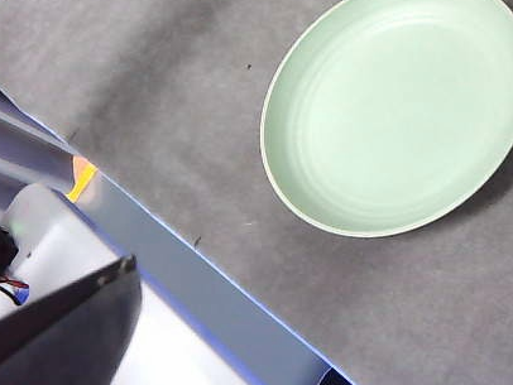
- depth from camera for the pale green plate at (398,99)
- 39.9 centimeters
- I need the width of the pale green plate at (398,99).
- 19.1 centimeters
